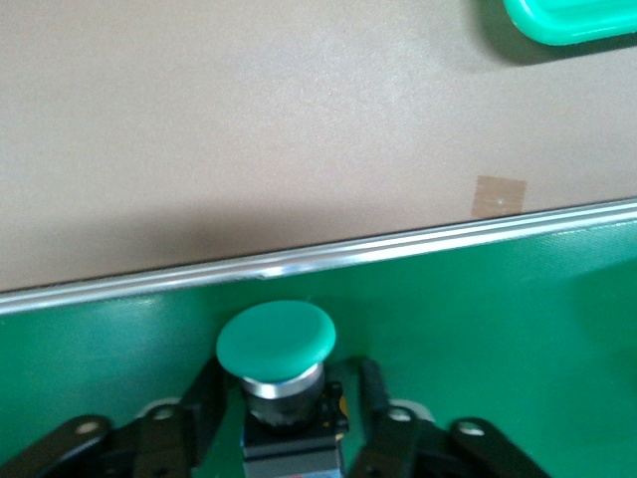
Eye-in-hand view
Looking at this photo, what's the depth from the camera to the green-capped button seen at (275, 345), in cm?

It's 13 cm away.

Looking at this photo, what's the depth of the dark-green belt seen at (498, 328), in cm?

It's 15 cm away.

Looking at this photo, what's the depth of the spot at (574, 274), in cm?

It's 15 cm away.

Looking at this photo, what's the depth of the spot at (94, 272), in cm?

It's 21 cm away.

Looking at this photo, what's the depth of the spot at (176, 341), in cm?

It's 15 cm away.

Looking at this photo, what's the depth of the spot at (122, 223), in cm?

It's 20 cm away.

